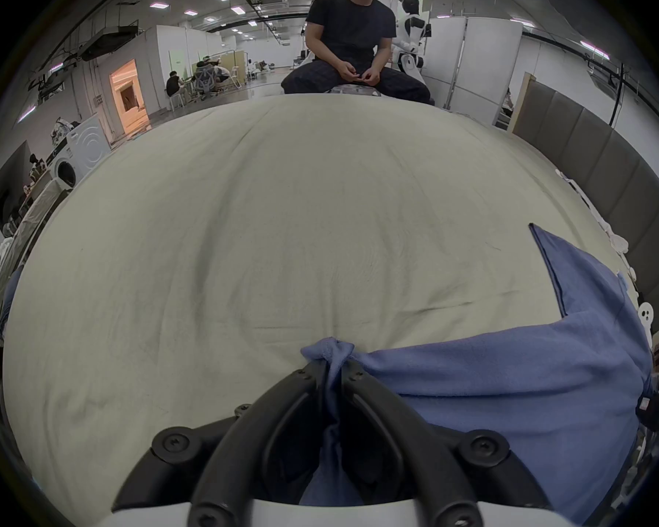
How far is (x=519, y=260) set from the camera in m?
0.14

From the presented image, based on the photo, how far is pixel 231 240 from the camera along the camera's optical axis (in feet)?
0.47

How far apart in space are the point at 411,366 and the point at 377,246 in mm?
81

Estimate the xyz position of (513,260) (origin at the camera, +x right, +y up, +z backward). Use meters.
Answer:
(0.167, 0.004, -0.141)

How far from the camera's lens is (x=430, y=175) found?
21.2 cm

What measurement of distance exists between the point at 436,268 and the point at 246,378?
0.14m

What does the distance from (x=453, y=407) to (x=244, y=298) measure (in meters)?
0.13

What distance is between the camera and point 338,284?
0.405 feet

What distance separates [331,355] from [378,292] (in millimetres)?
47

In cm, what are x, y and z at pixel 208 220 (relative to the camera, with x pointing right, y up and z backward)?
(-10.2, 3.7, -15.6)

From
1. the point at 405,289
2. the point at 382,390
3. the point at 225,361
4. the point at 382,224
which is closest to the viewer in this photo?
the point at 382,390

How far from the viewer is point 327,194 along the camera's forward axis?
177mm

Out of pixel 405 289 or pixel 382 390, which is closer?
pixel 382 390

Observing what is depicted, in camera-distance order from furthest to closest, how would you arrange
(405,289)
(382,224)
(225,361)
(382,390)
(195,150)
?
(195,150), (382,224), (405,289), (225,361), (382,390)

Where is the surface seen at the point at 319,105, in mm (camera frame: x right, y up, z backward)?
(-26, 390, -422)

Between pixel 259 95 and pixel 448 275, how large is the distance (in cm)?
456.4

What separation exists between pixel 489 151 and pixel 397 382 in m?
0.50

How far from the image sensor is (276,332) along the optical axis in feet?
0.34

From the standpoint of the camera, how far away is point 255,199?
0.17 meters

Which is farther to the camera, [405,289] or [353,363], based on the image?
[405,289]

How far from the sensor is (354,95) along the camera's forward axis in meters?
0.56

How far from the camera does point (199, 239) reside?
14.4cm
